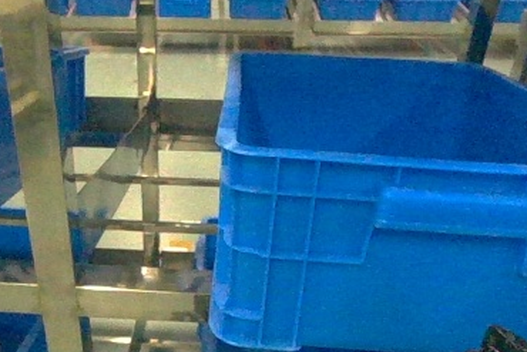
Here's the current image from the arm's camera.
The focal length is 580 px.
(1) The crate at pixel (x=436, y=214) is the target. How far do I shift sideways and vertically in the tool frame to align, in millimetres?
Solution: Right: 152 millimeters / down: 120 millimeters
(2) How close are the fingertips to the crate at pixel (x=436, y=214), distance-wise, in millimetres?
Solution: About 311 millimeters
